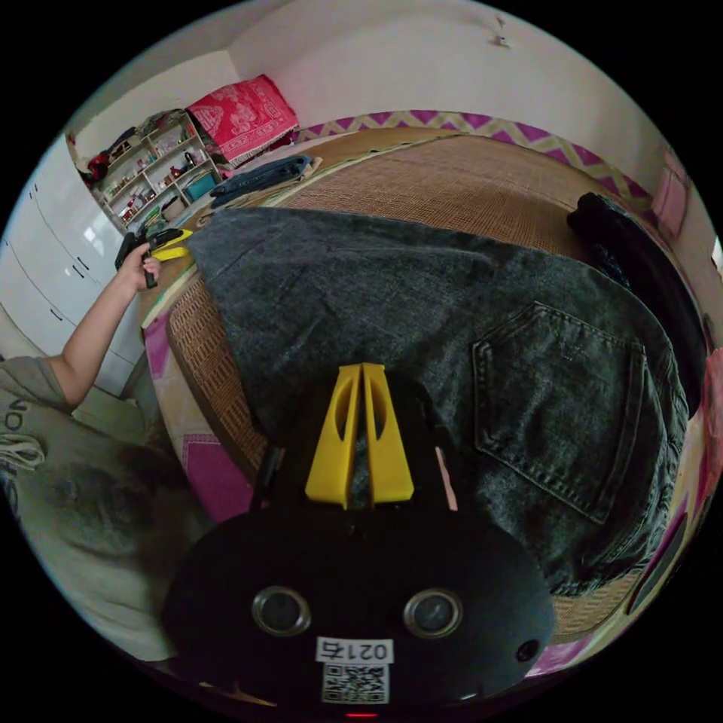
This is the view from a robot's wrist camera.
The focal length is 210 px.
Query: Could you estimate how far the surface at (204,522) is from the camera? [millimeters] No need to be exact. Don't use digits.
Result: one hundred eighty-one millimetres
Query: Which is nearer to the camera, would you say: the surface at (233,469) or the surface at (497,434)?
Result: the surface at (497,434)
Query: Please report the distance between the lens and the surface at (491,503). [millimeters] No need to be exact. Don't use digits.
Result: one hundred thirty-four millimetres
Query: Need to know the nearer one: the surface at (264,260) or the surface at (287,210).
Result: the surface at (264,260)
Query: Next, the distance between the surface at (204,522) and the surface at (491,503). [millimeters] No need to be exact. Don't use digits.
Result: three hundred nineteen millimetres
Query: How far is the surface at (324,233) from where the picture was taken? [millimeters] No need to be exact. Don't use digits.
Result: three hundred twenty-four millimetres
